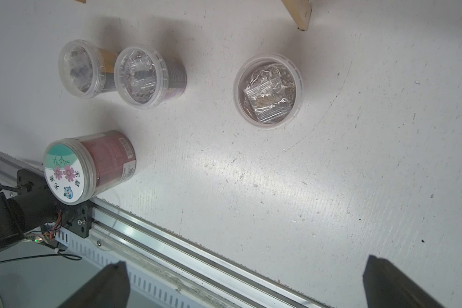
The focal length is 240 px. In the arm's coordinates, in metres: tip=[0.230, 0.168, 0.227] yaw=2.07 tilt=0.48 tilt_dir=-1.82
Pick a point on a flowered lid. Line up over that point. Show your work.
Flowered lid: pixel (63, 165)
Spot straight below the gripper: (296, 151)
Offset right in the image: about -0.282 m
Offset up in the image: about -0.025 m
Image right, in the arm's axes = (cos(yaw), sin(yaw)) = (cos(2.07), sin(2.07)) = (-0.479, 0.878)
Image up, in the arm's axes = (-sin(yaw), cos(yaw)) = (-0.878, -0.479)
Move = offset right * image right + offset up * image up = -0.282 * (-0.479, 0.878) + (-0.025) * (-0.878, -0.479) = (0.157, -0.236) m
New position = tip + move = (0.230, 0.168) + (0.157, -0.236) = (0.387, -0.068) m
Length of the move = sqrt(0.157^2 + (-0.236)^2) = 0.283 m
Lined up to begin with (within 0.02 m)? 0.283 >= 0.02, so no
